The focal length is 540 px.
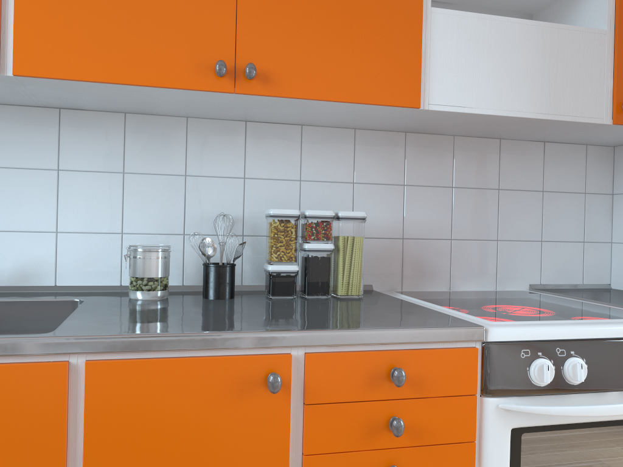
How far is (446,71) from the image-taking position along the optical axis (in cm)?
153

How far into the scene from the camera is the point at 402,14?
1482mm

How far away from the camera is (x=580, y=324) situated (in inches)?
50.4

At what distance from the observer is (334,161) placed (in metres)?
1.82

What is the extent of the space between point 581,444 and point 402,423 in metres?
0.48

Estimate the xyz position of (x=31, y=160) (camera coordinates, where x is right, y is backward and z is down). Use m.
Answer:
(-0.78, -1.59, -0.20)

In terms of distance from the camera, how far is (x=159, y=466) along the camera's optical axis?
1.04 meters

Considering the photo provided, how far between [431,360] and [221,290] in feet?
2.04

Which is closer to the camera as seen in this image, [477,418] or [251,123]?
[477,418]

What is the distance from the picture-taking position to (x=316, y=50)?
1425 millimetres

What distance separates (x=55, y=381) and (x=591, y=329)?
1.17m

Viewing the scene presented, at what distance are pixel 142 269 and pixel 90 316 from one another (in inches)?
11.0

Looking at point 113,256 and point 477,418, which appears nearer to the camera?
point 477,418

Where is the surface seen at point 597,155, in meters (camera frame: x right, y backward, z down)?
(1.16, -2.07, -0.27)

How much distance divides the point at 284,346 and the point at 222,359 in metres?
0.13

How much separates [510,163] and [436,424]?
1145 mm

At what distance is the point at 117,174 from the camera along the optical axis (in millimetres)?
1652

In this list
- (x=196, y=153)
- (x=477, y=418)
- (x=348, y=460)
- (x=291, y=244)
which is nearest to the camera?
(x=348, y=460)

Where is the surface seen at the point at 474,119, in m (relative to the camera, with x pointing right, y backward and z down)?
(0.54, -1.64, -0.33)

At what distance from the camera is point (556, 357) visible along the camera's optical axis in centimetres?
124

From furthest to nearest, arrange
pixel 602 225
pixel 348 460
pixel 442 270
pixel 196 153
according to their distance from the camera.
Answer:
pixel 602 225, pixel 442 270, pixel 196 153, pixel 348 460

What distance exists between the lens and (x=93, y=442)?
1008 mm
